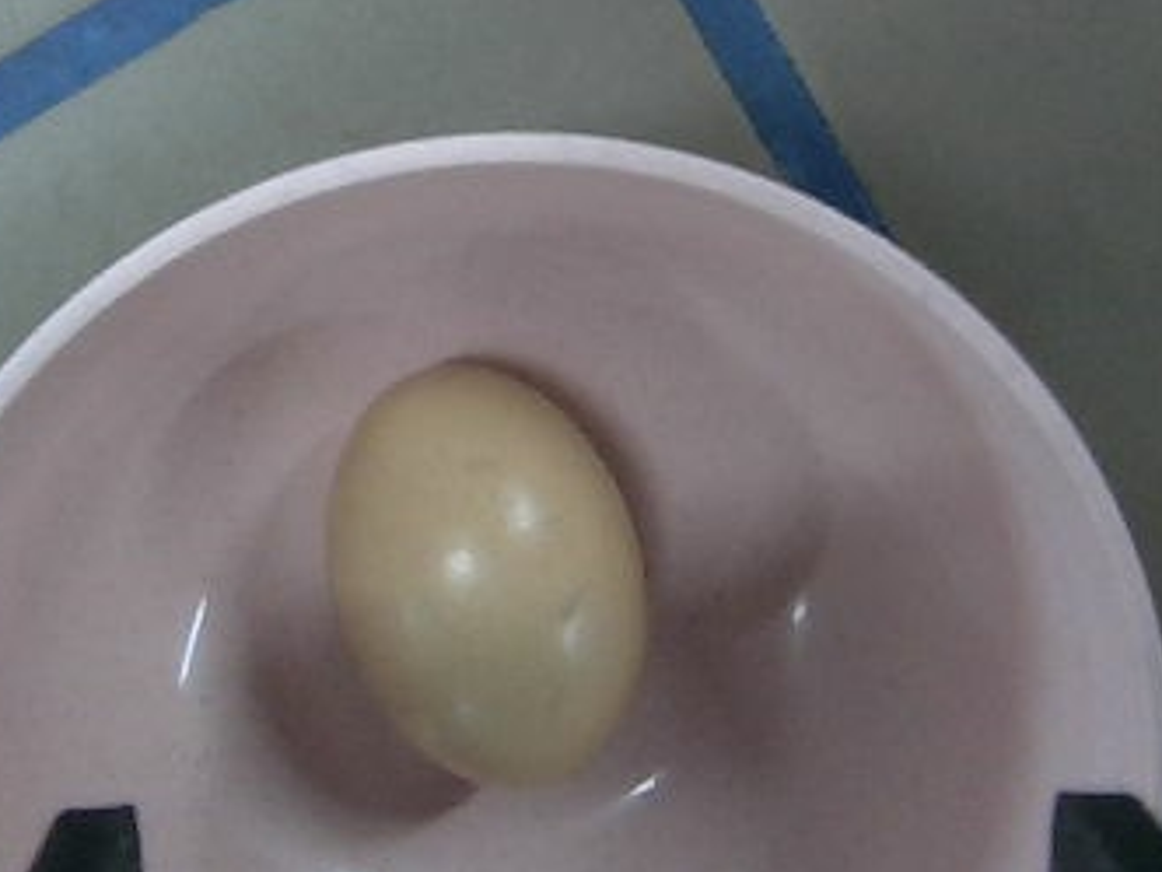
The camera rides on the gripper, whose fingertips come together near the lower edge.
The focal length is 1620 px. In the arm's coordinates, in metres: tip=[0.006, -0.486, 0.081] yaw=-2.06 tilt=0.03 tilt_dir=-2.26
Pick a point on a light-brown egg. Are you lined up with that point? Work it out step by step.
Light-brown egg: at (488, 569)
Spot straight below the gripper: (544, 674)
Gap right in the image ≈ -0.008 m
Gap up in the image ≈ 0.014 m
Image right, in the arm's axes = (cos(yaw), sin(yaw)) = (cos(-2.06), sin(-2.06)) = (-0.470, -0.883)
Image up, in the arm's axes = (-sin(yaw), cos(yaw)) = (0.883, -0.470)
Move = gap right · image right + gap up · image up = -0.008 · (-0.470, -0.883) + 0.014 · (0.883, -0.470) = (0.016, 0.000) m
New position = tip + move = (0.006, -0.486) + (0.016, 0.000) = (0.022, -0.486) m
Length of the move = √(0.016² + 0.000²) = 0.016 m
Lined up (within 0.02 m)? 0.016 < 0.02, so yes
